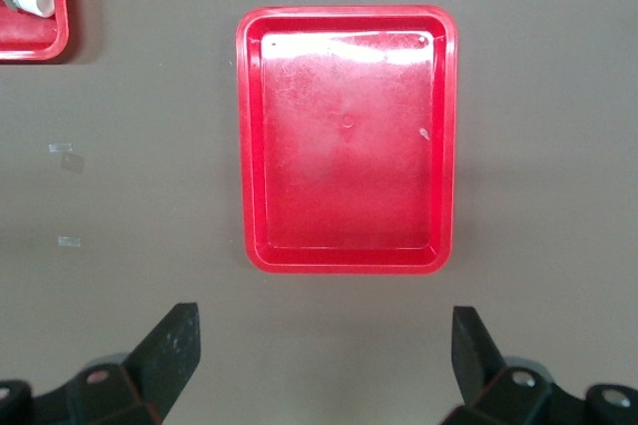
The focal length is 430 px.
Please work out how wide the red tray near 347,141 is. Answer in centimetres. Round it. Around 26 centimetres across.
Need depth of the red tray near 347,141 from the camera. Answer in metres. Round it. It's 0.56 metres away.
